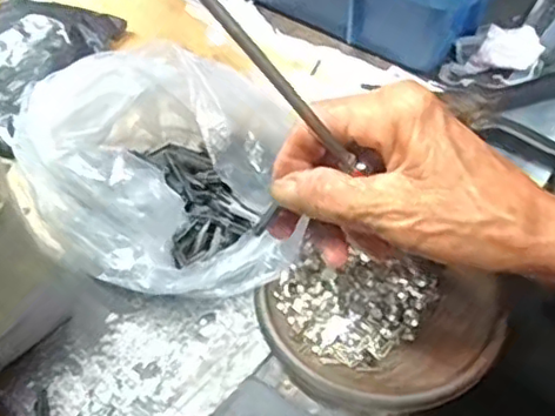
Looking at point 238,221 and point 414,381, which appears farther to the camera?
point 238,221

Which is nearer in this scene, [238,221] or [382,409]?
[382,409]

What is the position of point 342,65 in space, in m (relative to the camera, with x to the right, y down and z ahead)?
(0.041, -0.091, 0.454)

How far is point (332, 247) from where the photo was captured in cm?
30.2

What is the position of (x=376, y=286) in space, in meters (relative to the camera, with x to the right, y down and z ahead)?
(0.048, 0.037, 0.343)

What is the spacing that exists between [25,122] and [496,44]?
0.278 meters

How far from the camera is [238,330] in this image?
341mm

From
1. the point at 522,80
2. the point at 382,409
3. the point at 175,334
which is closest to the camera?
the point at 382,409

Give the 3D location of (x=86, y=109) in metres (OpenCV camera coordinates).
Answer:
(-0.085, -0.044, 0.316)

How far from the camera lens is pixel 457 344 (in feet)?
1.073

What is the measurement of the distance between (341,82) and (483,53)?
87 millimetres

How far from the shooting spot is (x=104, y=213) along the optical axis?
1.065ft

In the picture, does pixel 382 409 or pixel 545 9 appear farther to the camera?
pixel 545 9

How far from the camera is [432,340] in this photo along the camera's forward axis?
0.334 meters

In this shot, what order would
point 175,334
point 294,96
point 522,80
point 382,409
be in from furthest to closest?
point 522,80 → point 175,334 → point 382,409 → point 294,96

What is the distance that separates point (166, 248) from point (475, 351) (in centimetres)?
14.8

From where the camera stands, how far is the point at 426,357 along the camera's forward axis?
325 mm

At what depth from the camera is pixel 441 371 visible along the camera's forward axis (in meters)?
0.316

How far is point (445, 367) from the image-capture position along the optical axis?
31.8 cm

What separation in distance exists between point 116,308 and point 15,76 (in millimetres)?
171

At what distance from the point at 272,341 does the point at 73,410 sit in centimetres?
9.4

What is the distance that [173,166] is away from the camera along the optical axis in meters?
0.373

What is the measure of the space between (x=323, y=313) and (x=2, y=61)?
0.261 m
